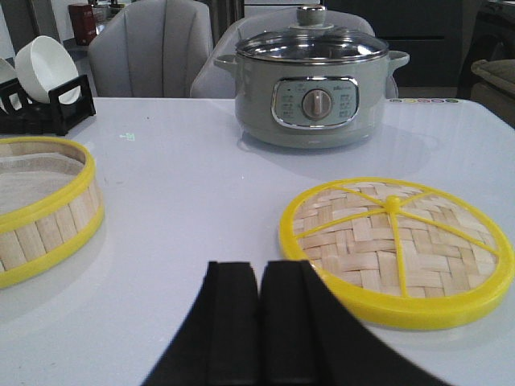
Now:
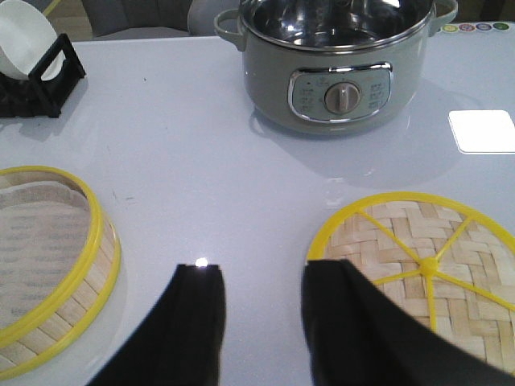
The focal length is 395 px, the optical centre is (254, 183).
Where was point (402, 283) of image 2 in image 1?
[368, 219]
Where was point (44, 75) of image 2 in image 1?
[61, 98]
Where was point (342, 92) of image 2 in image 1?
[316, 97]
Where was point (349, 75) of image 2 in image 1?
[322, 83]
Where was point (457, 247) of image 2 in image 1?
[418, 202]
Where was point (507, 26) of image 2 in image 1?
[457, 101]
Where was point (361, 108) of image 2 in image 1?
[333, 115]
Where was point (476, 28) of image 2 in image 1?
[431, 101]
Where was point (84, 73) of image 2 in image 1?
[94, 112]
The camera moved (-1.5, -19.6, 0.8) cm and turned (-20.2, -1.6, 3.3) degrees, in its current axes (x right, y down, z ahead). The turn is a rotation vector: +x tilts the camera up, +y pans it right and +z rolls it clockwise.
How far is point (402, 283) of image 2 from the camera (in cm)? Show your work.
Match in image 1: (368, 219)
Lens distortion: small
With the camera's turn undone = (368, 219) rotated by (20.2, 1.6, -3.3) degrees = (382, 70)
Shift in y = 70 − 283 = -213 px
Pixels from centre = 70 − 183 = -113 px
Depth = (focal length × move down − pixels from centre × move ahead) / shift = (395 × (-19.6) − (-113) × 0.8) / (-213) = (-7742 − (-90.4)) / (-213) = -7651.6 / (-213) = 35.9 cm
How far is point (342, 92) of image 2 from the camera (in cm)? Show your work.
Match in image 1: (316, 97)
Lens distortion: small
With the camera's turn undone = (316, 97) rotated by (20.2, 1.6, -3.3) degrees = (328, -74)
Shift in y = -74 − 92 = -166 px
Pixels from centre = -74 − 183 = -257 px
Depth = (focal length × move down − pixels from centre × move ahead) / shift = (395 × (-19.6) − (-257) × 0.8) / (-166) = (-7742 − (-205.6)) / (-166) = -7536.4 / (-166) = 45.4 cm
